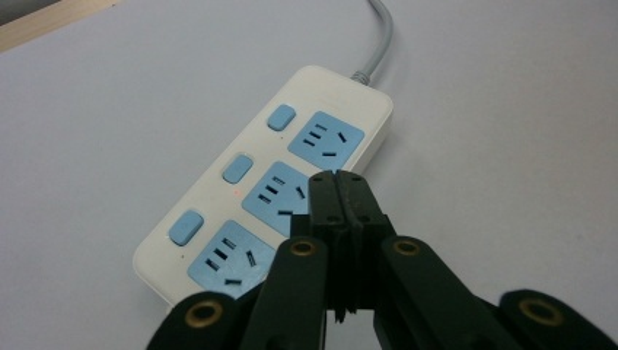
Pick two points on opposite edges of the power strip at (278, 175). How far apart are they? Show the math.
Physical span ≈ 16.7 cm
Edge pixels: (165, 299), (362, 85)
Span in pixels = √((362 − 165)² + (299 − 85)²) = 291 px
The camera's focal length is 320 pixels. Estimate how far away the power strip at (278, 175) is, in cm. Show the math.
Distance from the camera = focal length × physical span ÷ span in pixels = 320 × 16.7 ÷ 291 = 18.4 cm
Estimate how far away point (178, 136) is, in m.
0.237
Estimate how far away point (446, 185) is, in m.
0.200
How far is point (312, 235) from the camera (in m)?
0.082
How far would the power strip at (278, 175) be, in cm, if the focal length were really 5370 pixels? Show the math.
Distance from the camera = focal length × physical span ÷ span in pixels = 5370 × 16.7 ÷ 291 = 308.2 cm
